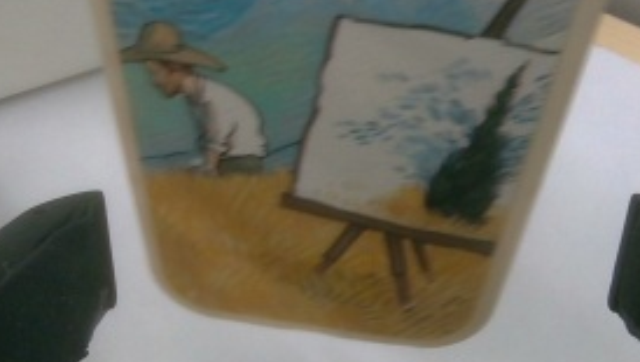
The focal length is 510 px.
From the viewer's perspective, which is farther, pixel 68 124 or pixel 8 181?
pixel 68 124

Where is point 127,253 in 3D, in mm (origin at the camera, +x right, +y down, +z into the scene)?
(-82, 31, 214)

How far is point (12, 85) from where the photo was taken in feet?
0.90

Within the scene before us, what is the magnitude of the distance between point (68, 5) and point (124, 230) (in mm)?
131

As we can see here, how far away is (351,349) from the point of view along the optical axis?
189 mm

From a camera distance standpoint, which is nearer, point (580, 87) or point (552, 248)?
point (552, 248)

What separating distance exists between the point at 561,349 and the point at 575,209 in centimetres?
7.7

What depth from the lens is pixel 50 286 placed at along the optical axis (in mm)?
71

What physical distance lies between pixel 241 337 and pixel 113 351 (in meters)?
0.05

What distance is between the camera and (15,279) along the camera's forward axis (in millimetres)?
63

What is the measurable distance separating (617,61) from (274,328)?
0.29 meters

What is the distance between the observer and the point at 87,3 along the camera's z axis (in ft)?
0.89

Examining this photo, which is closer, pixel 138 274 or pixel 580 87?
pixel 138 274

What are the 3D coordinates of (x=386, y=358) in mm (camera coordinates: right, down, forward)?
(24, 65, 187)

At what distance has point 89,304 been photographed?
8.2 cm

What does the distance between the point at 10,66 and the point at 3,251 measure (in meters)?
0.24

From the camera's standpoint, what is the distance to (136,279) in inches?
8.10

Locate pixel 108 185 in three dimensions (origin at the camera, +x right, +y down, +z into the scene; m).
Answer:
(-0.101, 0.002, 0.240)

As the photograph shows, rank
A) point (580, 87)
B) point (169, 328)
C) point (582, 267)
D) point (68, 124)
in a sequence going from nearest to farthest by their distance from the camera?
point (169, 328), point (582, 267), point (68, 124), point (580, 87)

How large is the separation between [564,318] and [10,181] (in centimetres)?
25.3

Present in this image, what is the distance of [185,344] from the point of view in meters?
0.19

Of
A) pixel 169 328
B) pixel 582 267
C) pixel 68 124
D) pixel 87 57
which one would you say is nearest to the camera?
pixel 169 328

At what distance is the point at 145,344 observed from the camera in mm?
187
